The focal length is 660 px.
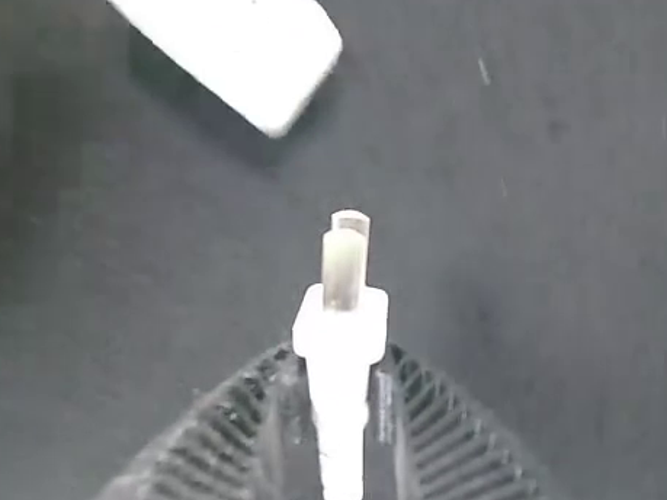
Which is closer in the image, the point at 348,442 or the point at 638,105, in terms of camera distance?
the point at 348,442

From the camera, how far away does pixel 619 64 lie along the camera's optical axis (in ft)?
0.603

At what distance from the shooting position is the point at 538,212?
18.4 centimetres

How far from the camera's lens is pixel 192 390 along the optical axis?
178 millimetres

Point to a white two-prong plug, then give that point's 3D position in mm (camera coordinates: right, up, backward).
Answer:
[343, 316], at (2, -12, -115)

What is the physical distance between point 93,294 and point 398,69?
99mm

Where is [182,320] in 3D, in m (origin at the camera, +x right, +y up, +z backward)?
(-0.040, -0.019, -0.177)

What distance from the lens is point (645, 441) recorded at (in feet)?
0.624

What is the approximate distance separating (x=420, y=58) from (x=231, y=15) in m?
0.053

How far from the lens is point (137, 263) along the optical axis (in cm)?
17.5

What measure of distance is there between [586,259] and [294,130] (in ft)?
0.296

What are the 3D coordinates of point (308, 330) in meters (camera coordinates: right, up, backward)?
(-0.004, -0.014, -0.117)

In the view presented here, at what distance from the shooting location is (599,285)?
187 millimetres

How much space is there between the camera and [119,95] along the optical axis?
0.568 ft

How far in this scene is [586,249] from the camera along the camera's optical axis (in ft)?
0.609

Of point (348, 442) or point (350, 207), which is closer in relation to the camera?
point (348, 442)

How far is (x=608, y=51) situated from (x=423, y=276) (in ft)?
0.268

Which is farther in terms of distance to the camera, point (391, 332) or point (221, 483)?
point (391, 332)
